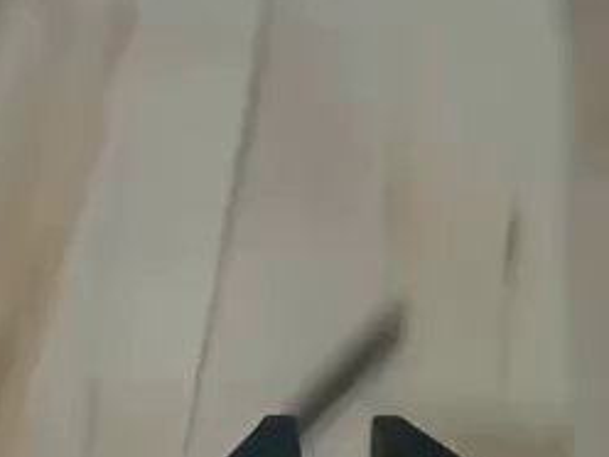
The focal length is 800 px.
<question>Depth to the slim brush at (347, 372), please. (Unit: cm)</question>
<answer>19.4</answer>
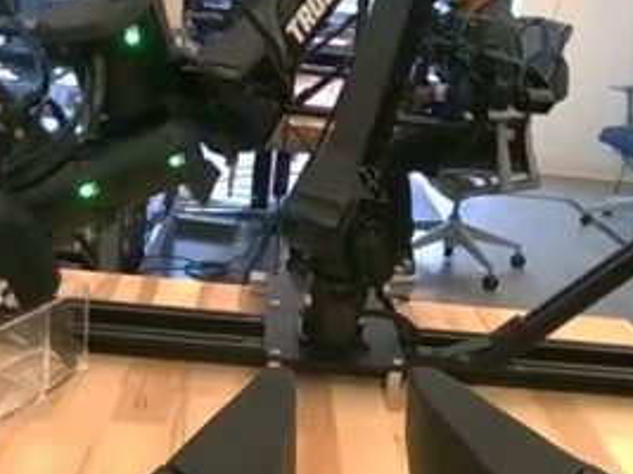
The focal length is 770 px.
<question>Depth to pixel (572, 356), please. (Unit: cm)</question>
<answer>74.0</answer>
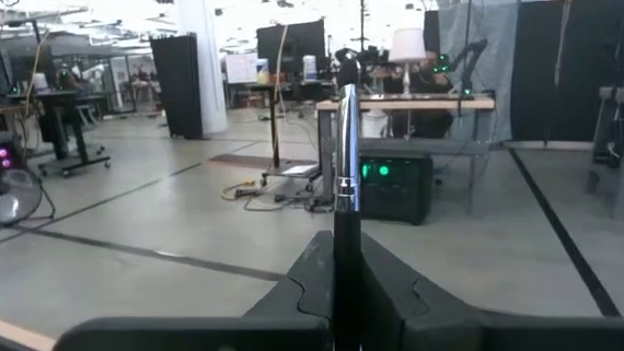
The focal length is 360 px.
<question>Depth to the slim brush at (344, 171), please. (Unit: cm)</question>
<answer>9.6</answer>
